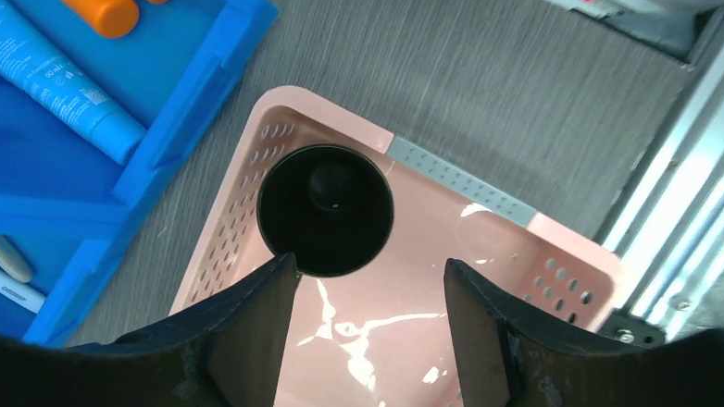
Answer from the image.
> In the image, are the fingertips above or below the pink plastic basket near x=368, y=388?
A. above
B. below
A. above
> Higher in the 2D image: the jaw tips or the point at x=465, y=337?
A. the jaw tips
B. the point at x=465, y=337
A. the jaw tips
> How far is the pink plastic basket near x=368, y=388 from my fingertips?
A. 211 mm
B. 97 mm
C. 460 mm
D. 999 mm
A. 211 mm
